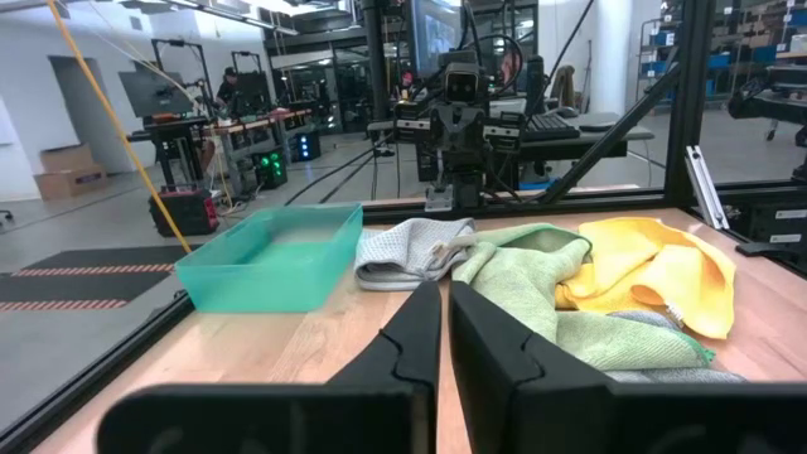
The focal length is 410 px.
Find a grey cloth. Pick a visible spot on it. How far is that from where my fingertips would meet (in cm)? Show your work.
Where the fingertips would meet: pixel (444, 302), depth ≈ 11.0 cm
Grey cloth: pixel (407, 256), depth ≈ 55.6 cm
Forward = object depth − fingertip depth = 55.6 − 11.0 = 44.6 cm
Right of the fingertips ≈ -0.8 cm
Down from the fingertips ≈ 1.6 cm
Straight-line distance = √(forward² + right² + down²) = √(44.6² + (-0.8)² + 1.6²) = 44.6 cm
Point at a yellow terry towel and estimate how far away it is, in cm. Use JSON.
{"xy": [657, 270], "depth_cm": 43.0}
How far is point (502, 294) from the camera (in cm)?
41.1
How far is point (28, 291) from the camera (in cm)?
282.9
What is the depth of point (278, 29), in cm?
495.8
